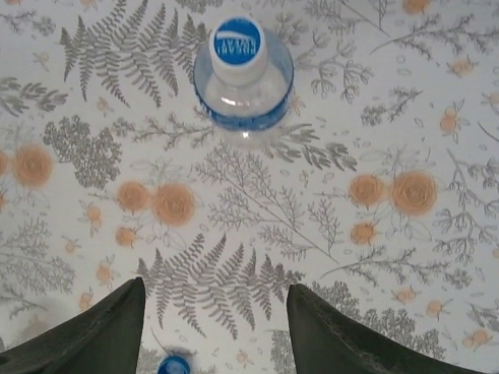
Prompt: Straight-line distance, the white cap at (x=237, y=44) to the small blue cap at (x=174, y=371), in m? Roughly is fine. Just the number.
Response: 0.30

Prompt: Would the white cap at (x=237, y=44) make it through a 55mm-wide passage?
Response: Yes

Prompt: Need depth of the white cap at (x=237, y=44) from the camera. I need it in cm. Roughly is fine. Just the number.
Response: 21

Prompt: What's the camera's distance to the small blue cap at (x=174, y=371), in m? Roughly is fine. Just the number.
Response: 0.39

